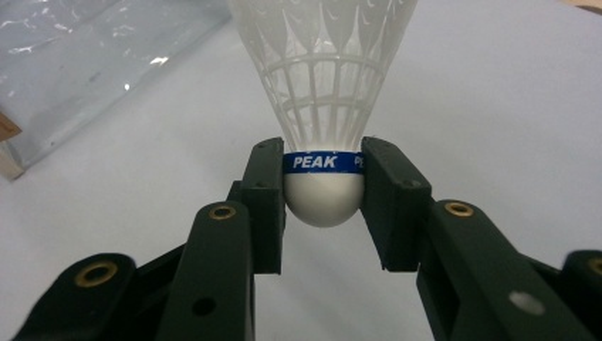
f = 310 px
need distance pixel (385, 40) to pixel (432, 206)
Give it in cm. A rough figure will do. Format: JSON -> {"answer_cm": 5}
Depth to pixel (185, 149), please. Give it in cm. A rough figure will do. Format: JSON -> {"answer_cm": 22}
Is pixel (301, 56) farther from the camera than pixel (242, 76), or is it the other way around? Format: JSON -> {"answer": "pixel (242, 76)"}
